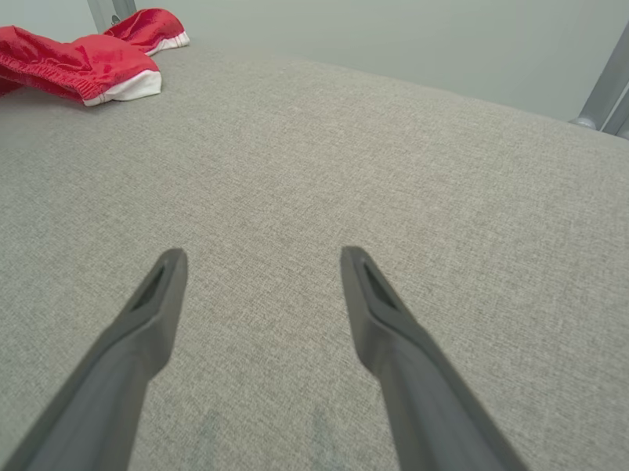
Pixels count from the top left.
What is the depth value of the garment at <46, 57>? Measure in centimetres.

34.7 cm

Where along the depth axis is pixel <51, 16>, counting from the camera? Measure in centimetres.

70.6 cm

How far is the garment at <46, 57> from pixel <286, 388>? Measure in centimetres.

39.7 cm

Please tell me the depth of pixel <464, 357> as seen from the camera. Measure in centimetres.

19.2 cm

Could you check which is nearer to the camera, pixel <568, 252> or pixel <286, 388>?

pixel <286, 388>

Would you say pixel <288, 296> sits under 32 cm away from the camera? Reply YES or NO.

YES

